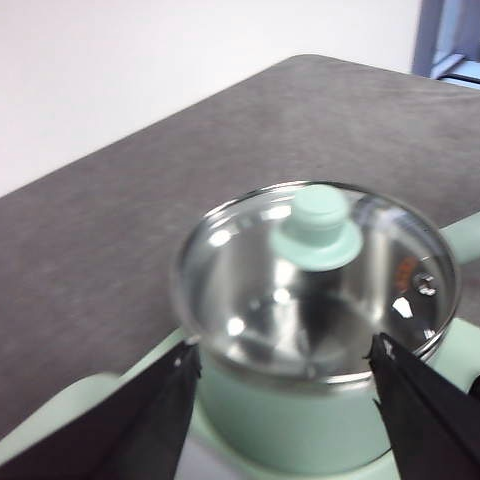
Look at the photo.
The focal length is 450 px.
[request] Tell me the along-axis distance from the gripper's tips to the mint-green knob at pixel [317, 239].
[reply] Close to 4.1 in.
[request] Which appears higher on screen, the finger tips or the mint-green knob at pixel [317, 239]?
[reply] In the image, the mint-green knob at pixel [317, 239] appears higher than the finger tips.
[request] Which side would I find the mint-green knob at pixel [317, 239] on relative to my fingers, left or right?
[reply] I'd say right.
